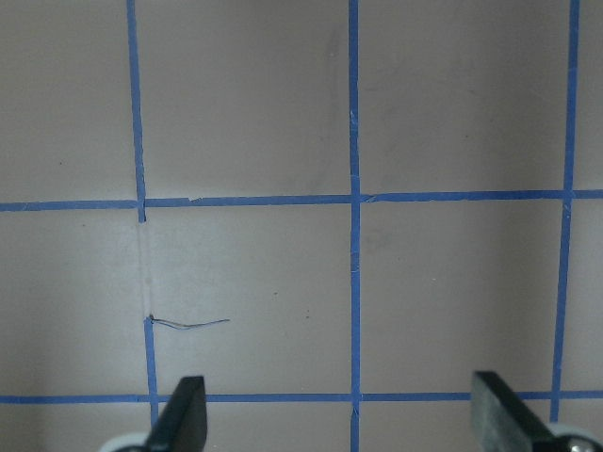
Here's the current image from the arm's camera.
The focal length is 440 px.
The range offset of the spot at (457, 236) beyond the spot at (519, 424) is 39 cm.
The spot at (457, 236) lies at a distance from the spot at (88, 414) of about 50 cm.
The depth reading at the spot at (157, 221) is 51 cm.
